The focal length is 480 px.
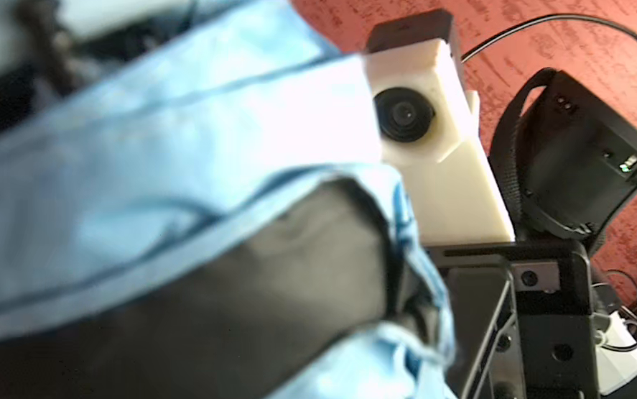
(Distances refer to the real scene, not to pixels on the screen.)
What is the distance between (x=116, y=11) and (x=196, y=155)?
14 millimetres

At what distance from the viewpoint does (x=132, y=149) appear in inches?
1.59

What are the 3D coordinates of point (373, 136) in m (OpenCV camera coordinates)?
(0.007, -0.007, 0.061)

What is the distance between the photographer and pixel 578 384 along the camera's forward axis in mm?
176

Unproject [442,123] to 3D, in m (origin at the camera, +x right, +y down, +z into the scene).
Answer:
(0.041, -0.023, 0.155)

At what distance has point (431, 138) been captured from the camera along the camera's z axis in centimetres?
16.0

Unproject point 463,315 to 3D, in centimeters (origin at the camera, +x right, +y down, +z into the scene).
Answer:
(4.6, 3.4, 15.2)

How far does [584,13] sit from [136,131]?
713 millimetres

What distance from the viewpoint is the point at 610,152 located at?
20.6 cm

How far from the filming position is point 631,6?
1.959 ft

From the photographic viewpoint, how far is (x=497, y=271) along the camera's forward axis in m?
0.162

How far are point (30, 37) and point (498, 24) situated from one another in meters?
0.682

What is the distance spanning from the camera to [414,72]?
0.146 meters

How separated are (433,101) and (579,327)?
0.318ft

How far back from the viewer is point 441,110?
15.2 cm

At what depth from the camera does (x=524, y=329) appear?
18.1 cm
